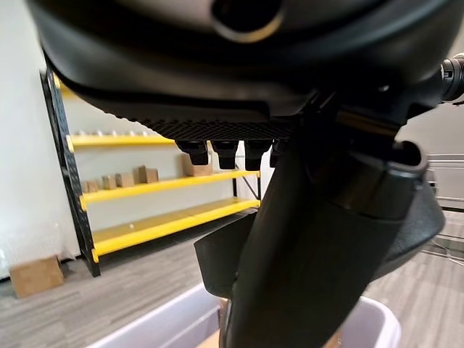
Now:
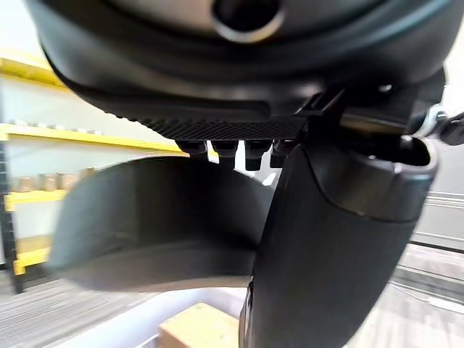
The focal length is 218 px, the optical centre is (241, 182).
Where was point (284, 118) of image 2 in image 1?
on the gripper
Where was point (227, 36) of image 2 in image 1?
on the gripper
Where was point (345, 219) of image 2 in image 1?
on the gripper
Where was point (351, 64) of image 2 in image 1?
on the gripper
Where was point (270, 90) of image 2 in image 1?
on the gripper
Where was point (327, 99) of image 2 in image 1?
on the gripper
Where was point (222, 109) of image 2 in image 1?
on the gripper
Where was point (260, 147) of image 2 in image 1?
on the gripper
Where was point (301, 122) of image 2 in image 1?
on the gripper
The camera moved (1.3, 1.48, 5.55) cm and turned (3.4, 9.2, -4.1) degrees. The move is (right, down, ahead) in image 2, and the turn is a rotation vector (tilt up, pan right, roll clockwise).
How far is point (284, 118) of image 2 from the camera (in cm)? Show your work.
Match in image 1: it moves with the camera, so can't triangulate
Depth ≈ 6.9 cm
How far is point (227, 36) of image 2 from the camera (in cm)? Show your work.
Match in image 1: it moves with the camera, so can't triangulate
Depth ≈ 4.8 cm
